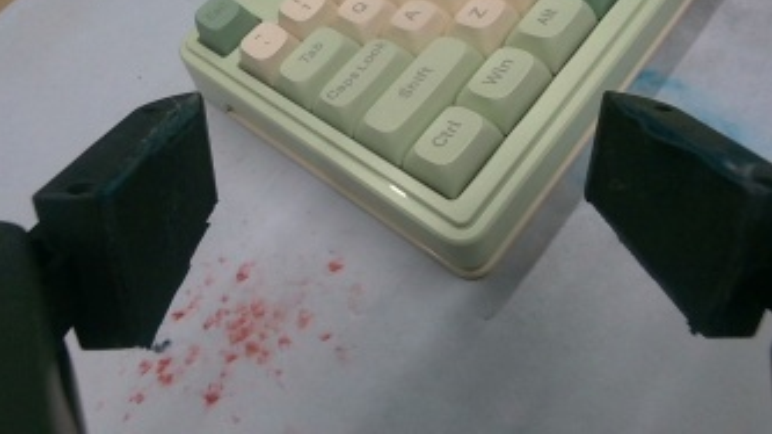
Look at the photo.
- What's the actual width across the Ctrl key at (453, 135)? Tell me briefly.
- Probably around 22mm.
- what depth is the Ctrl key at (453, 135) at
Tell me briefly.
- Maybe 130mm.
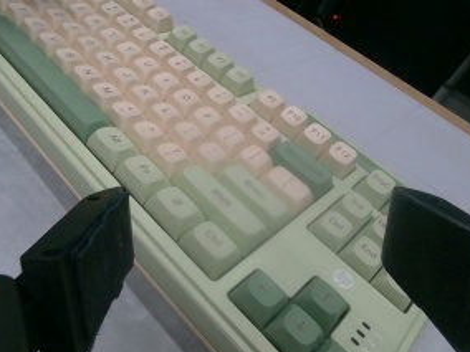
- What's the actual width across the dark green arrow key at (298, 318)? Tell me briefly.
- Probably around 17mm.
- what depth is the dark green arrow key at (298, 318) at
Tell me briefly.
- Maybe 136mm.
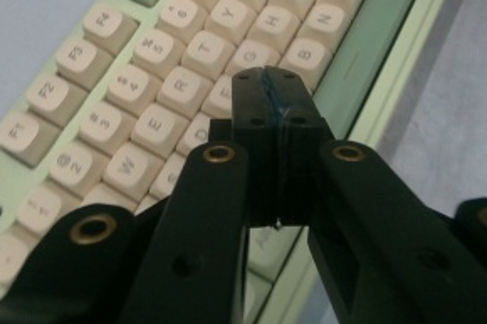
- What's the actual width across the cream letter key at (141, 73)? Tell me briefly.
- Probably around 17mm.
- what depth is the cream letter key at (141, 73) at
Tell me briefly.
- Maybe 146mm.
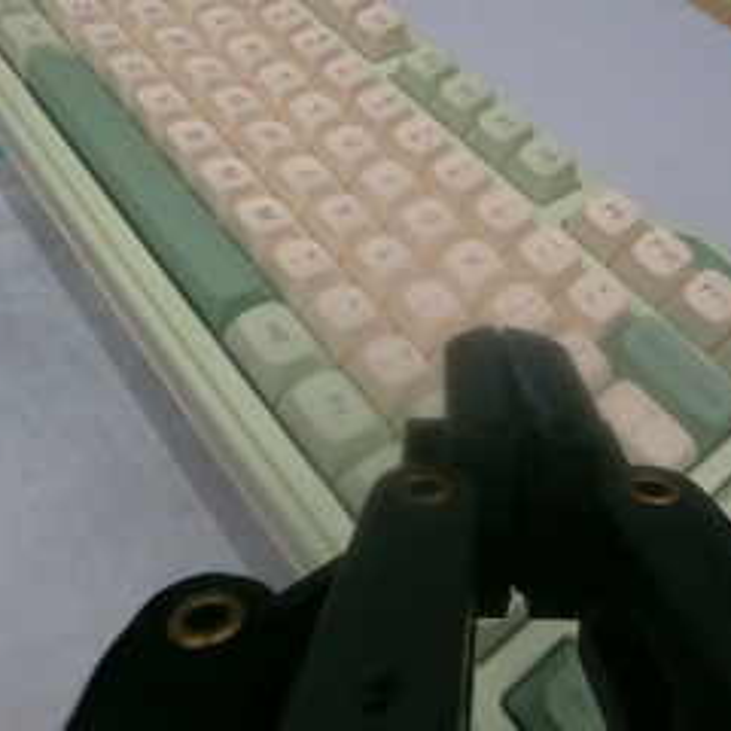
- what depth is the wide green key at (674, 376) at
Tell me briefly.
- Maybe 164mm.
